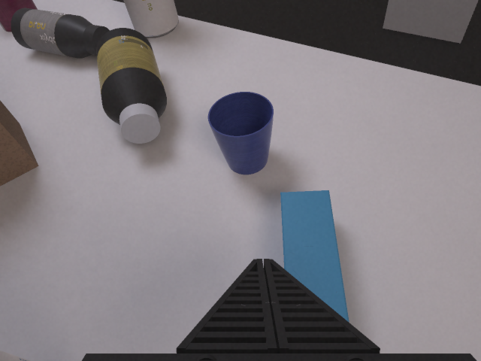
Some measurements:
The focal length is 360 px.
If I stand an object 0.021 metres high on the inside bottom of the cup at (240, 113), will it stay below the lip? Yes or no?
Yes

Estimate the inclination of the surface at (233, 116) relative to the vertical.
~8 degrees

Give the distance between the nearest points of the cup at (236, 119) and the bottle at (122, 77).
~0.049 metres

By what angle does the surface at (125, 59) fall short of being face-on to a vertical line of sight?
~9 degrees

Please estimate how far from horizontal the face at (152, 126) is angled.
~90 degrees

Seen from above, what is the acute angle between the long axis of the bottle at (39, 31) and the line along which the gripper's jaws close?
~24 degrees

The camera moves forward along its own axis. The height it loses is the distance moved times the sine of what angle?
~52 degrees

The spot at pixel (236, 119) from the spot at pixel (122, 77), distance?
~0.095 metres

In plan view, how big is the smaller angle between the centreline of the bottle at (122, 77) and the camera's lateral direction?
~72 degrees

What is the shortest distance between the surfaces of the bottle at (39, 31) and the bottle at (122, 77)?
~0.033 metres

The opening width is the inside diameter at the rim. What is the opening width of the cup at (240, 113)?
~0.043 metres

